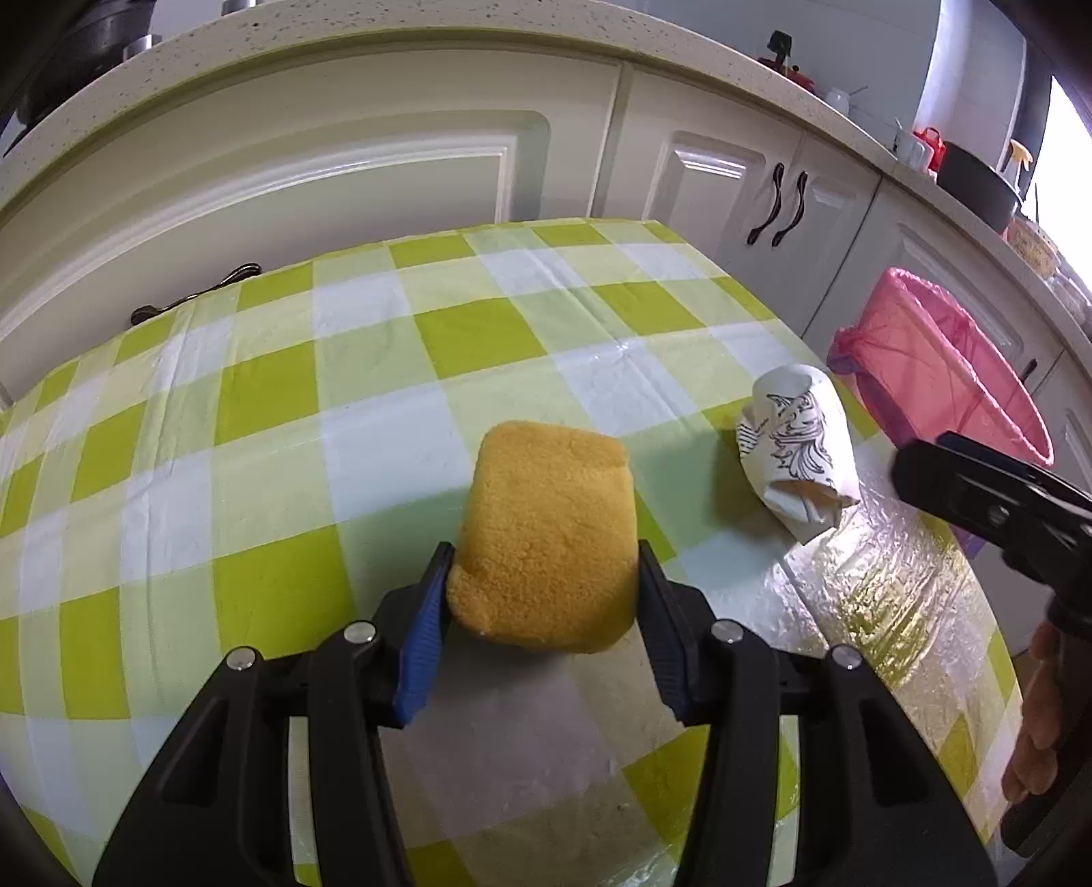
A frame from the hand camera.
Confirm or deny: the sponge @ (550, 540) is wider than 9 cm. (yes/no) No.
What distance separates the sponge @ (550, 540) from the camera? 10.9 cm.
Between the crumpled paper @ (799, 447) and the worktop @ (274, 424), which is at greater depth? The worktop.
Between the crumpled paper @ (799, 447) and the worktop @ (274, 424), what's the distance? 21.2 cm.
